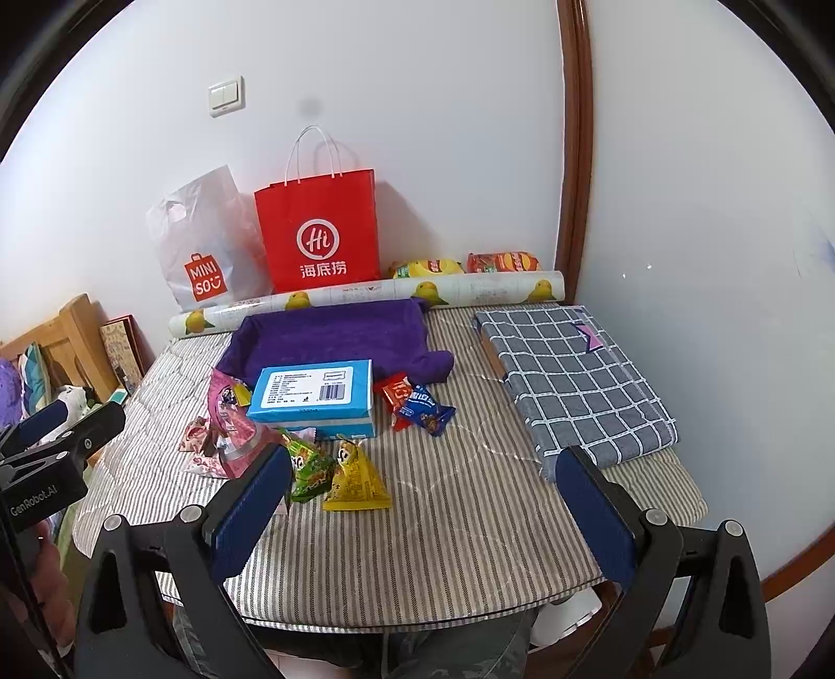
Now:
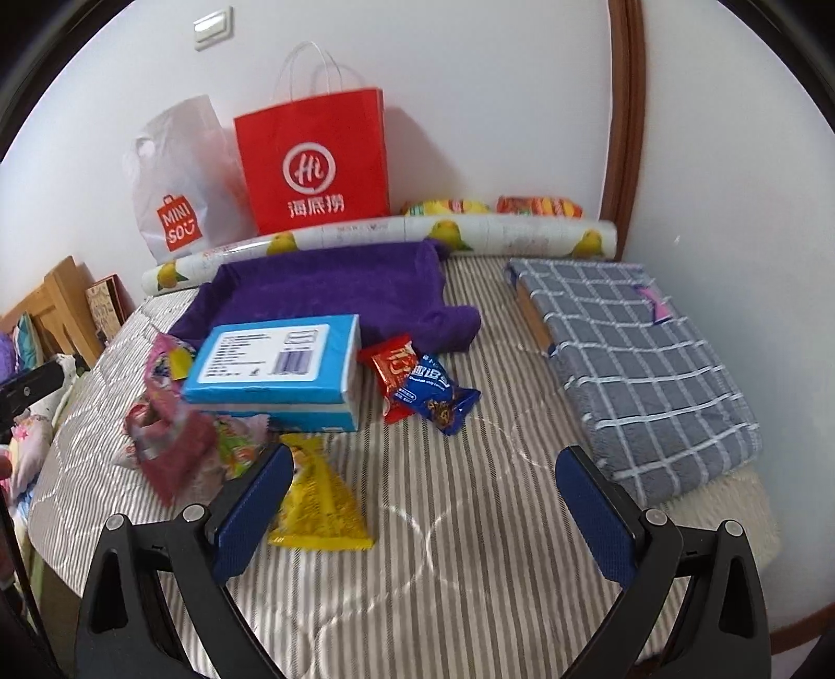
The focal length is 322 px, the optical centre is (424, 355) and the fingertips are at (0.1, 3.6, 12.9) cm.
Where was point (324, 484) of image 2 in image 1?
[363, 463]
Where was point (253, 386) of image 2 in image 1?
[305, 409]
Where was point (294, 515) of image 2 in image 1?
[344, 484]
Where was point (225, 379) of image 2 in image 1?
[283, 404]
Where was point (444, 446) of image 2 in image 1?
[433, 443]
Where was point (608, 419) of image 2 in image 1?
[540, 419]
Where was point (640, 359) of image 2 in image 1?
[571, 379]
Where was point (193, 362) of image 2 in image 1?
[253, 394]
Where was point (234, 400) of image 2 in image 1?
[290, 419]
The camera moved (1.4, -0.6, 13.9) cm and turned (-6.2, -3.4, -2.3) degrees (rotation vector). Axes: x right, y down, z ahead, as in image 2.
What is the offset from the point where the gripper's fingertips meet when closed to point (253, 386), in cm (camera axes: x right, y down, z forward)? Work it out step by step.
Match in image 1: (305, 409)
Lens distortion: too large to triangulate
Depth by eye ~ 21.8 cm
Right of the camera ~ -12.9 cm
Down from the camera ~ 2.4 cm
Offset = (right, down, depth) - fingertips = (-12.9, 2.4, 21.8) - (0.1, 3.6, 12.9) = (-13.0, -1.2, 8.9) cm
Is that point where the fingertips would close? no
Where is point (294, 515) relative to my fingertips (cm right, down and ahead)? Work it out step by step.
Match in image 1: (344, 484)
Lens distortion: too large to triangulate
Depth by eye ~ 16.9 cm
Right of the camera ~ -8.0 cm
Down from the camera ~ 9.8 cm
Offset = (right, down, depth) - fingertips = (-8.0, 9.8, 16.9) - (0.1, 3.6, 12.9) = (-8.1, 6.2, 4.0) cm
Is that point where the fingertips would close? no
